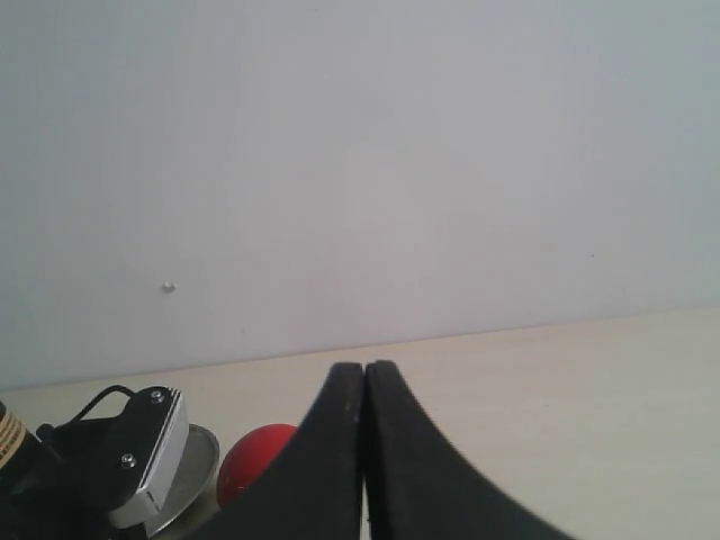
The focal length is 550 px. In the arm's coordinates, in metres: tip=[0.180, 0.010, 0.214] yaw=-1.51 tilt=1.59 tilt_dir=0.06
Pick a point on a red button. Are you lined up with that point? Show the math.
Red button: at (254, 456)
Spot straight below the gripper: below the image
Error right in the image ≈ -0.124 m
Error up in the image ≈ 0.250 m
Image right, in the arm's axes = (cos(yaw), sin(yaw)) = (cos(-1.51), sin(-1.51)) = (0.061, -0.998)
Image up, in the arm's axes = (-sin(yaw), cos(yaw)) = (0.998, 0.061)
Move = error right · image right + error up · image up = -0.124 · (0.061, -0.998) + 0.250 · (0.998, 0.061) = (0.242, 0.139) m
Target = tip + move = (0.180, 0.010) + (0.242, 0.139) = (0.422, 0.149) m
Distance to move = √(0.242² + 0.139²) = 0.279 m
Lined up (within 0.02 m)? 0.279 ≥ 0.02, so no
